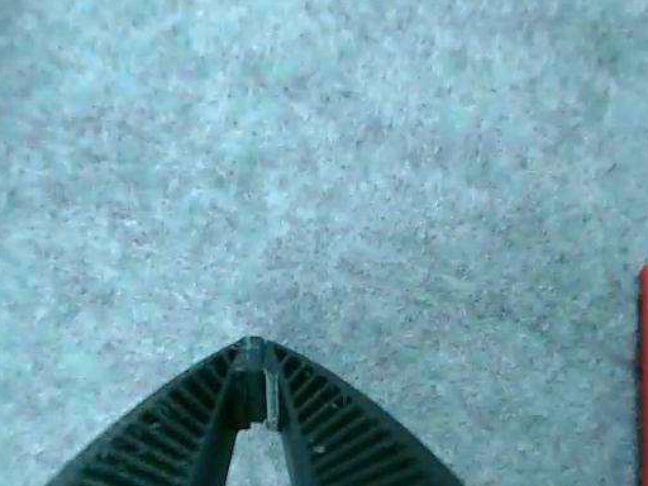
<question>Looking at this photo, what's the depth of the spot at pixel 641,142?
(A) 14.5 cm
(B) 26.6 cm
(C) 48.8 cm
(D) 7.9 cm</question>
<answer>(A)</answer>
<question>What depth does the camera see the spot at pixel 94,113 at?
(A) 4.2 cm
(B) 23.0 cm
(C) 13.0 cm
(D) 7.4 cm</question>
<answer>(C)</answer>
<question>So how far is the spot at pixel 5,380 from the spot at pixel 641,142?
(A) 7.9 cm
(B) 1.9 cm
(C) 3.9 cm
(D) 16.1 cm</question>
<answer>(D)</answer>
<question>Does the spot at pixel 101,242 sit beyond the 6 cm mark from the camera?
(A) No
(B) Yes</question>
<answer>(B)</answer>
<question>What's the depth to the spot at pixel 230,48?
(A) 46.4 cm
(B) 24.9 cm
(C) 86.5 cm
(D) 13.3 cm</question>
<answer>(D)</answer>
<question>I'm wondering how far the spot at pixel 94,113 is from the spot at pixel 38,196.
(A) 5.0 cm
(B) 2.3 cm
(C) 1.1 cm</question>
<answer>(B)</answer>
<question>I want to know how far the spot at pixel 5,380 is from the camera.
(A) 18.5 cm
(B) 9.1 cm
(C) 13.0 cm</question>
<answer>(C)</answer>
